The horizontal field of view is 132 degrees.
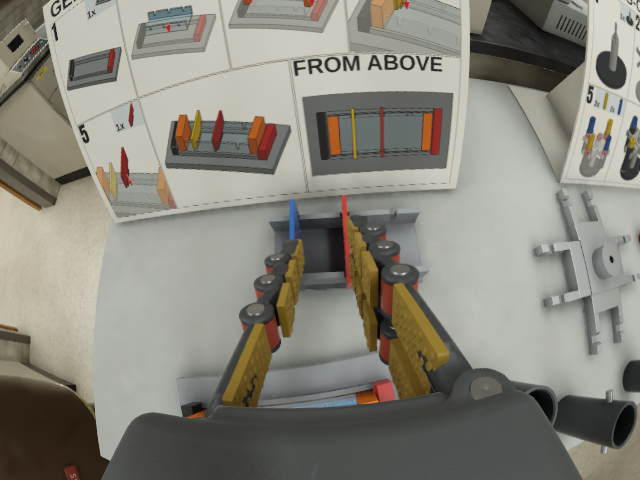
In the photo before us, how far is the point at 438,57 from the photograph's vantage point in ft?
0.622

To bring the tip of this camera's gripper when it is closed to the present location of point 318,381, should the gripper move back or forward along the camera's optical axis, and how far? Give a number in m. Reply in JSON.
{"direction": "forward", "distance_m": 0.043}

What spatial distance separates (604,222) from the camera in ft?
0.803

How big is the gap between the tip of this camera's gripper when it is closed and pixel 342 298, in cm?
9.3

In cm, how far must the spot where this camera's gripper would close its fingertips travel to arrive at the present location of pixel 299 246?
2.0

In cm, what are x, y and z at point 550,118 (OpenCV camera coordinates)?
(36.9, -19.4, 30.7)

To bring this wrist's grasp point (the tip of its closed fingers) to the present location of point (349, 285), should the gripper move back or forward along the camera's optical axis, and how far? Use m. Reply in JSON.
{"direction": "forward", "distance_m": 0.054}

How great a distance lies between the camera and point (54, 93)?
876 mm

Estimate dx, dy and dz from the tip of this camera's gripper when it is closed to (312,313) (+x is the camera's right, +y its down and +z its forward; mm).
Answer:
(-11, 53, 79)

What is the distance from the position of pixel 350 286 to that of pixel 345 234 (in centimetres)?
4.3

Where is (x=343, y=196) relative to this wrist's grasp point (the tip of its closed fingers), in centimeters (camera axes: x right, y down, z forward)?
(1.6, -5.1, 6.9)

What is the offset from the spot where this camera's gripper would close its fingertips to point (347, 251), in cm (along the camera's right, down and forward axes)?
(1.8, -0.4, 5.1)

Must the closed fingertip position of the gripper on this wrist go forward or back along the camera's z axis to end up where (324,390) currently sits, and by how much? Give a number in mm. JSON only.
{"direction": "forward", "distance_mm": 40}

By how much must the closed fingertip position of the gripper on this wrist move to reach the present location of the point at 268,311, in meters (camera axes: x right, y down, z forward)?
(-0.024, 0.015, -0.061)

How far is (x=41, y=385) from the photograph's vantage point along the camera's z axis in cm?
30.9

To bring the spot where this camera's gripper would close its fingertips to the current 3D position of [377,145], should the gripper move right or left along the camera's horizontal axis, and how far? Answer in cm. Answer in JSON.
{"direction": "right", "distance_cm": 5.0}

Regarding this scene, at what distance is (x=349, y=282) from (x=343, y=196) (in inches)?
2.94

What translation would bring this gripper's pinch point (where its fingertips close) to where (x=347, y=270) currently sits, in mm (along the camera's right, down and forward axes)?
(18, 10, 46)

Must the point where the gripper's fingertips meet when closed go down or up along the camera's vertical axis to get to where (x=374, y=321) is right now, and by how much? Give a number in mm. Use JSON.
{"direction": "down", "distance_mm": 22}

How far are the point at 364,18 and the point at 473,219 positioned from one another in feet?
0.728
